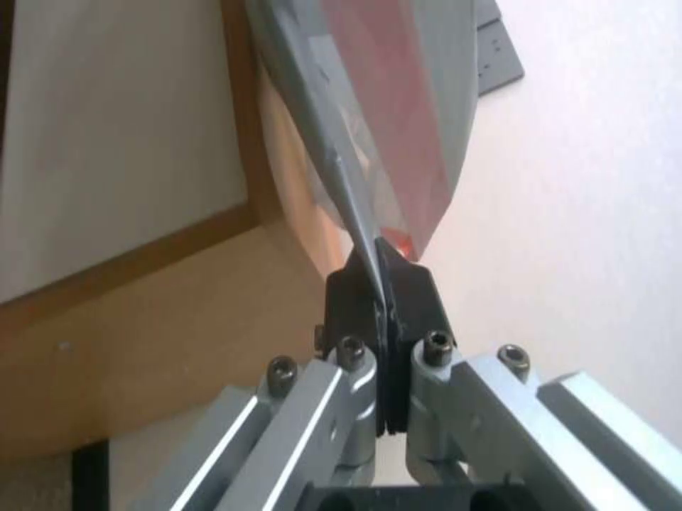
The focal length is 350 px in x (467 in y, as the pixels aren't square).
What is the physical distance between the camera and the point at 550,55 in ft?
1.749

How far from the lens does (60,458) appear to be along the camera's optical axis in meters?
0.472

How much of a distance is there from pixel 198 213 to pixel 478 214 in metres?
0.413

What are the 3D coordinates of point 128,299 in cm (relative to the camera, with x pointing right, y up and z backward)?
(-12.3, -1.9, -19.8)

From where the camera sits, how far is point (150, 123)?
7.75 inches

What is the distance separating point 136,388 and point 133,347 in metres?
0.102

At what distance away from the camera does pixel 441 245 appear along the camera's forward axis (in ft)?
1.595

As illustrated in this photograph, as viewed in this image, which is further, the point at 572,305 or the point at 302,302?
the point at 572,305

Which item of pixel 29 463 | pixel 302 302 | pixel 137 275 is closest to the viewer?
pixel 137 275

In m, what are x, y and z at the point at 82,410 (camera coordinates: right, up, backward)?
(-0.260, -0.117, -0.344)

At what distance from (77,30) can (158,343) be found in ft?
0.556

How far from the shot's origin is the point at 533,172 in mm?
496

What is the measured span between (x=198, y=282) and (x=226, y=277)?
0.054 ft

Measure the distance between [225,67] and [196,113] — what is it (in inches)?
1.00

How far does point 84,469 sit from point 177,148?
1.592 ft

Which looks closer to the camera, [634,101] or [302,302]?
[302,302]

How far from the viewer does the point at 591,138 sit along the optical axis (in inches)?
19.47

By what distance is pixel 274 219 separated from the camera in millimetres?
178

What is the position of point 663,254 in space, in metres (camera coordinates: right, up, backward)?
(0.417, 0.001, -0.443)

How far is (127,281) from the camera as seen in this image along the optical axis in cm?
18.5

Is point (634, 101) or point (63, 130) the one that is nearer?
point (63, 130)

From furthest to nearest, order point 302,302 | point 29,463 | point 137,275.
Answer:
point 29,463 → point 302,302 → point 137,275

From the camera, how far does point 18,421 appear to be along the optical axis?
0.311m
